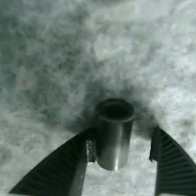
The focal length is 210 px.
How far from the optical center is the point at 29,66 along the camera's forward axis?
90 mm

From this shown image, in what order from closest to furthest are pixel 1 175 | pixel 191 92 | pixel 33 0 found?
1. pixel 33 0
2. pixel 191 92
3. pixel 1 175

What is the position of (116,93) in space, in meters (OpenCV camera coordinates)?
(0.009, -0.002, 0.101)

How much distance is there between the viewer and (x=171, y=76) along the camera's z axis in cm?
9.8

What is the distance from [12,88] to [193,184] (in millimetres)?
85

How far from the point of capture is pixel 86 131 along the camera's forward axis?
109 mm

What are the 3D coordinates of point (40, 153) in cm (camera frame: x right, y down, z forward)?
(-3.2, 3.1, 12.1)

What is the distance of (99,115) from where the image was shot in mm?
99

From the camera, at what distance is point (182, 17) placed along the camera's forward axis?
82mm

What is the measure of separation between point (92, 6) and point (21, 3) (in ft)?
0.08

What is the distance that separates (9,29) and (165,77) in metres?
0.07

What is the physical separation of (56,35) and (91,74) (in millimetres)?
22

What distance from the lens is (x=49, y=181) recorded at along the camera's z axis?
3.41 inches

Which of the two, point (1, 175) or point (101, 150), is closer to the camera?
point (101, 150)

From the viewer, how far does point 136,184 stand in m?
0.15

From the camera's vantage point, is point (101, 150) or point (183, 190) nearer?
point (183, 190)

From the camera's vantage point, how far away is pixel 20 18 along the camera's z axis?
7.9 cm

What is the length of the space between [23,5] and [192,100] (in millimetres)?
88

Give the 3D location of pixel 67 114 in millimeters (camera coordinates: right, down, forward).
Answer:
(-15, 8, 106)

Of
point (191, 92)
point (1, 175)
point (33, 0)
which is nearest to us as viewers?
point (33, 0)

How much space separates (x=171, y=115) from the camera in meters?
0.11

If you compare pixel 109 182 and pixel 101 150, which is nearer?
pixel 101 150

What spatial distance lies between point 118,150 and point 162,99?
33 millimetres
